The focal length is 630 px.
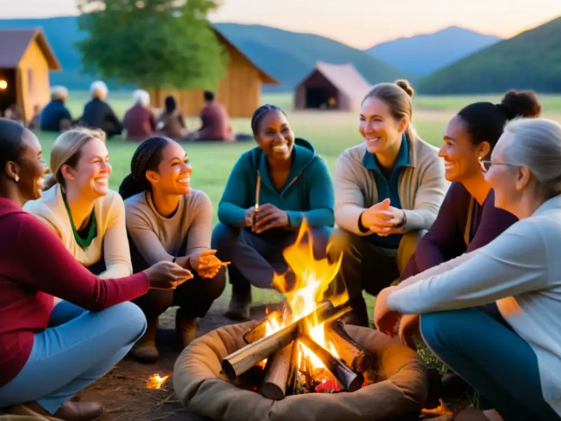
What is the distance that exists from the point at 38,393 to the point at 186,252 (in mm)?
1423

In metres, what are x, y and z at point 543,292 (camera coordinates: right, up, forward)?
(1.01, -0.32, 2.41)

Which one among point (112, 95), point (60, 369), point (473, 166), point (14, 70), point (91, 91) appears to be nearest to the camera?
point (60, 369)

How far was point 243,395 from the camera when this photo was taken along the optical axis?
2.70 meters

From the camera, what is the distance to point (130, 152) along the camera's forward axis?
510 inches

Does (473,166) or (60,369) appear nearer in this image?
(60,369)

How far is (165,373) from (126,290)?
97 centimetres

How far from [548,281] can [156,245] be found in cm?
226

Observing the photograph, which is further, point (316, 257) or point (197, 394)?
point (316, 257)

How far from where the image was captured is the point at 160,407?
10.4 ft

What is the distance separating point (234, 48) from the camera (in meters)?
23.9

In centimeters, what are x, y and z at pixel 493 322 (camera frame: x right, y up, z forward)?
(88, -46, 258)

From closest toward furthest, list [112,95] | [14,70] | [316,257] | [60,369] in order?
[60,369] → [316,257] → [14,70] → [112,95]

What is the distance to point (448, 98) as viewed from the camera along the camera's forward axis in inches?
522

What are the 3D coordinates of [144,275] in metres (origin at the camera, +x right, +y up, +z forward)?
(-0.64, -0.30, 2.92)

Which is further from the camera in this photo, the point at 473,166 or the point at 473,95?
the point at 473,95

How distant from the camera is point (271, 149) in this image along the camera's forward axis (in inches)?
167

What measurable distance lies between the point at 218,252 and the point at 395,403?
2025 mm

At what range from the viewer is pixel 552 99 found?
10117mm

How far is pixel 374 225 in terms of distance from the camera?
152 inches

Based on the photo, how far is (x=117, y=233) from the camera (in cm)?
356

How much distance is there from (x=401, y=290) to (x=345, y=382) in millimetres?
500

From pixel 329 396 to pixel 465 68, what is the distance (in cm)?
1412
